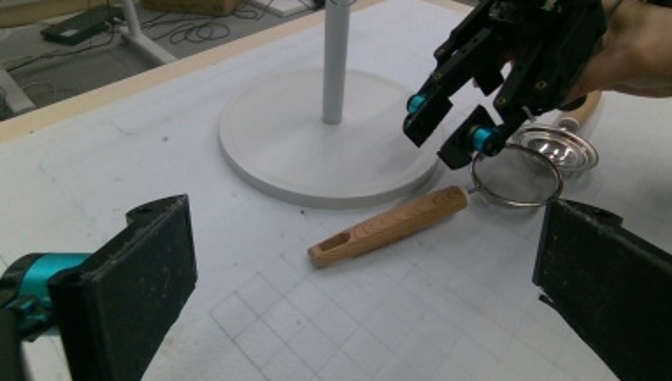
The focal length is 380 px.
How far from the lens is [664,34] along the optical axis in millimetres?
236

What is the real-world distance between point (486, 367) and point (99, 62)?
195.9cm

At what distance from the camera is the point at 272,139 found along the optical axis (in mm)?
334

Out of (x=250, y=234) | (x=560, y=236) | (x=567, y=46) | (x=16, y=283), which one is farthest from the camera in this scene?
(x=250, y=234)

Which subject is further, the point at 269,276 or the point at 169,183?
the point at 169,183

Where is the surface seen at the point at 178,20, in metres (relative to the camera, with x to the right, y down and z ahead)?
(-0.859, -0.926, 2.046)

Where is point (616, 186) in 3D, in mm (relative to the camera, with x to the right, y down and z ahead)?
(245, -3, 335)

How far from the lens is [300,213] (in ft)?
0.948

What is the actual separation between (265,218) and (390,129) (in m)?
0.148

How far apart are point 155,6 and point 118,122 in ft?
7.168

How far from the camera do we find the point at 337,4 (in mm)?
283

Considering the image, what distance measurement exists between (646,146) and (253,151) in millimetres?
384

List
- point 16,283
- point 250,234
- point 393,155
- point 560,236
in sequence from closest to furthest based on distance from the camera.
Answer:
1. point 16,283
2. point 560,236
3. point 250,234
4. point 393,155

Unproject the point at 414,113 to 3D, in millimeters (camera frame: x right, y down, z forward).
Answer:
(57, -56, 280)

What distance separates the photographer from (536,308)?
245 millimetres

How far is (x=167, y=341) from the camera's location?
0.698ft

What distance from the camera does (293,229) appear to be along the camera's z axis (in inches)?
10.95

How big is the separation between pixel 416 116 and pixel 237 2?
225.8 cm

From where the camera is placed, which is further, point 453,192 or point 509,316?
point 453,192

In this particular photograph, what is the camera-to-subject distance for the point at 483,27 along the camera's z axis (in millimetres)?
267

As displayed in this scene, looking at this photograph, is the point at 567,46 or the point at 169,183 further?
the point at 169,183

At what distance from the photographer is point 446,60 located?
28.4 cm

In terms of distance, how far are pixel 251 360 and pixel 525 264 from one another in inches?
7.64
